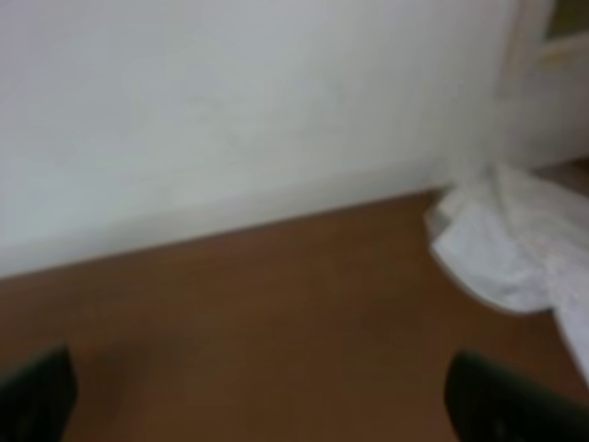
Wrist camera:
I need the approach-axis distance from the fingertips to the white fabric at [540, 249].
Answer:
29.1 cm
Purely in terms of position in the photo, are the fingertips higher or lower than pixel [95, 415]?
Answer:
higher
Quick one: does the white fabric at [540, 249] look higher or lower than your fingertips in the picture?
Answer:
higher
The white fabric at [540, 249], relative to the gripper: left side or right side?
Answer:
right
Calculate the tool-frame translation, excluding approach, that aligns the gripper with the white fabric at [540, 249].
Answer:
right: 29.0 cm, down: 12.8 cm
